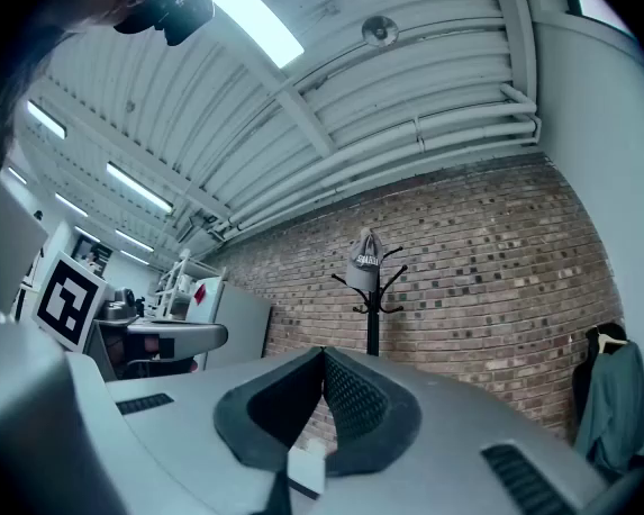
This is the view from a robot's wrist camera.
Q1. Range to point <281, 294>?
A1. approximately 1.56 m

Q2. Range to point <289, 285>?
A2. approximately 1.55 m

Q3. Range to point <290, 175>?
A3. approximately 1.88 m

Q4. Range to point <206, 145>?
A4. approximately 1.50 m

Q5. Range to point <387, 183>?
A5. approximately 1.45 m

Q6. Range to point <404, 256>?
A6. approximately 1.08 m

Q7. is the camera less than 4.7 m away from point <221, 178>
(Y/N)
A7. Y

Q8. I want to know how far point <290, 175> is from point <221, 178>.
A8. approximately 0.94 m

